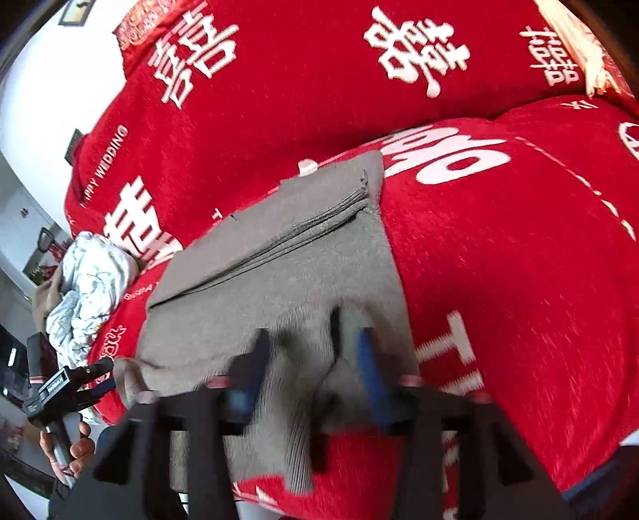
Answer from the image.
Prompt: The spot at <351, 244> or the spot at <477, 111>: which one is farther away from the camera?
Response: The spot at <477, 111>.

Prompt: Report the depth value at the spot at <410, 391>.
Response: Approximately 2.9 inches.

Prompt: Where along the depth axis is the spot at <379, 250>, counting from the camera?
Response: Approximately 7.1 inches.

Prompt: Depth of the spot at <151, 430> from the viewer?
Response: Approximately 2.0 inches.

